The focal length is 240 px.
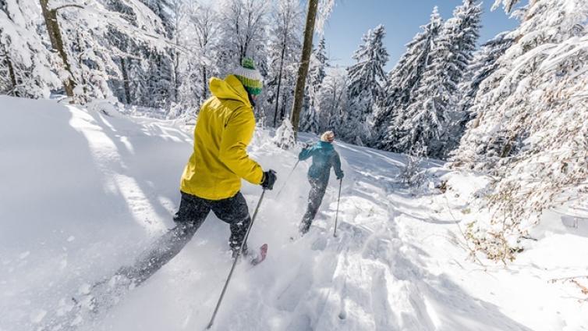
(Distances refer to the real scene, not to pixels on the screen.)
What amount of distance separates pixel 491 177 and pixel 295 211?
4710 millimetres

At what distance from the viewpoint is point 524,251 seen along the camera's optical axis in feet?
12.3

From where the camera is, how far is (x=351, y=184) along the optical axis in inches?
300

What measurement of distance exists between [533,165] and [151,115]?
627 inches

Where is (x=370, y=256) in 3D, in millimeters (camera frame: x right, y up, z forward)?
(1160, -1386, 3688)

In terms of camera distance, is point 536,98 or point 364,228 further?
point 364,228

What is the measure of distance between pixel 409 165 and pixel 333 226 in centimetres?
553

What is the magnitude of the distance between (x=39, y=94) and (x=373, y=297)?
943cm

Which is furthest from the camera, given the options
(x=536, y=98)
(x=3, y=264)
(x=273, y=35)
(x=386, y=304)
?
(x=273, y=35)

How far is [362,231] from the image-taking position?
4.49 meters

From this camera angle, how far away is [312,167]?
4.58m

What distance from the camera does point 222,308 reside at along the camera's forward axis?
231 centimetres

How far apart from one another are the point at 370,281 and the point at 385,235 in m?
1.64

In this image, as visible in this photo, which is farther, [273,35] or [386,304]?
[273,35]

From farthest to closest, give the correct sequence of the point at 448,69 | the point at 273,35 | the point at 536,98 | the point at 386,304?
the point at 273,35 → the point at 448,69 → the point at 536,98 → the point at 386,304

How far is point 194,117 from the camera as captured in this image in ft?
26.2

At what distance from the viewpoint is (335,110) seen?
30359 millimetres

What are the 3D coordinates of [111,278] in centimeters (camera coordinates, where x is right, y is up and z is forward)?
(-161, -99, 212)

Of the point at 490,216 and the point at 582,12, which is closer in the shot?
the point at 582,12

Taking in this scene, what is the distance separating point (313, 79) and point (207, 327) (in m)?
8.86

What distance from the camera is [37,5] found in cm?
519

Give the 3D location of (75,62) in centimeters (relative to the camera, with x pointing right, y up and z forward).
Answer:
(-601, 282, 664)

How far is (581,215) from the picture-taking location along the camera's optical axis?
3762mm
